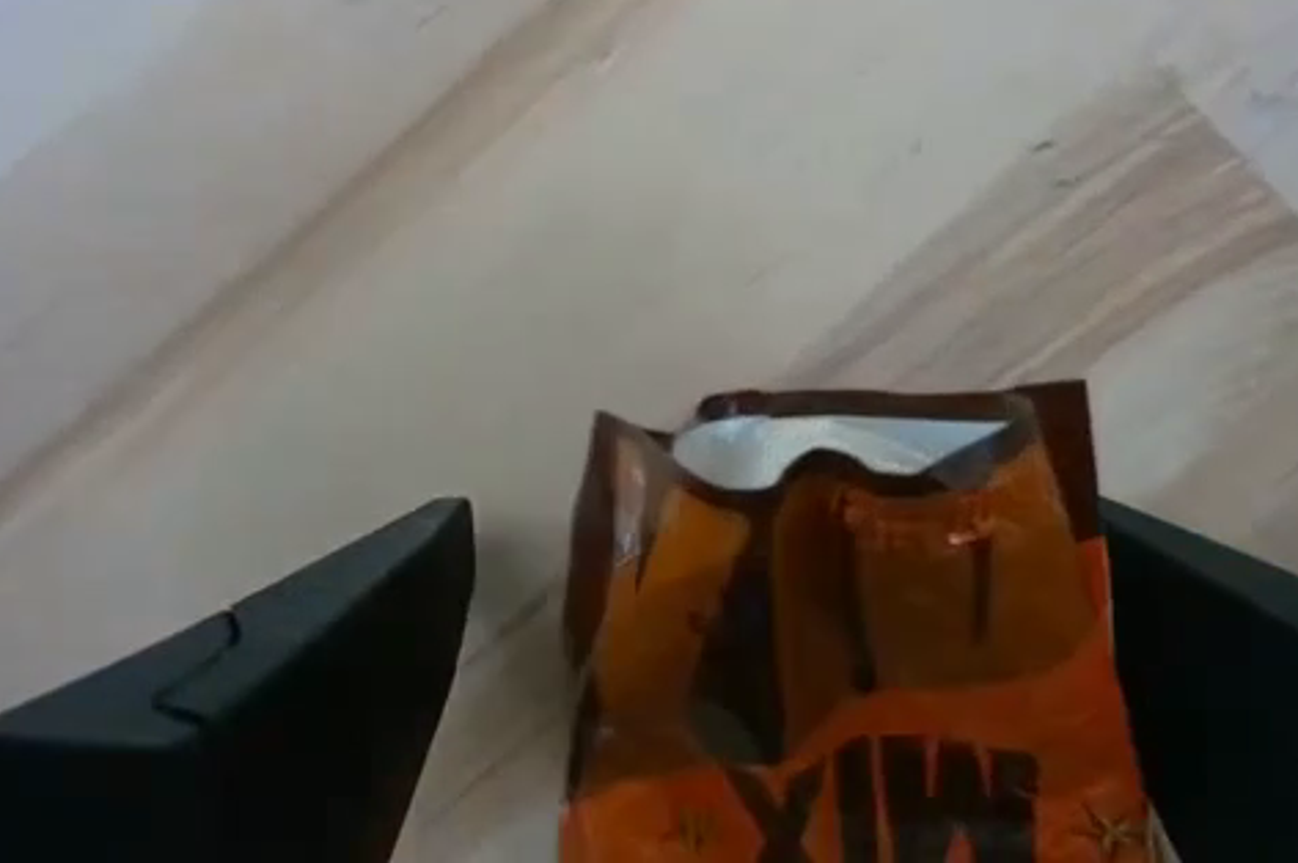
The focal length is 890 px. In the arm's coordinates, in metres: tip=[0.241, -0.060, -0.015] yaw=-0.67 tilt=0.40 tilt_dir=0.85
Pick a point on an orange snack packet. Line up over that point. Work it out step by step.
Orange snack packet: pixel (859, 644)
Where the gripper would land: (769, 532)
Error right in the image ~ 0.005 m
Error up in the image ~ -0.006 m
Image right, in the arm's axes = (cos(yaw), sin(yaw)) = (cos(-0.67), sin(-0.67)) = (0.784, -0.621)
Image up, in the arm's axes = (-sin(yaw), cos(yaw)) = (0.621, 0.784)
Move = error right * image right + error up * image up = 0.005 * (0.784, -0.621) + (-0.006) * (0.621, 0.784) = (0.000, -0.008) m
Target = tip + move = (0.241, -0.060) + (0.000, -0.008) = (0.241, -0.068) m
Distance to move = sqrt(0.000**2 + (-0.008)**2) = 0.008 m
Lined up before the move (within 0.02 m)? 0.008 < 0.02, so yes
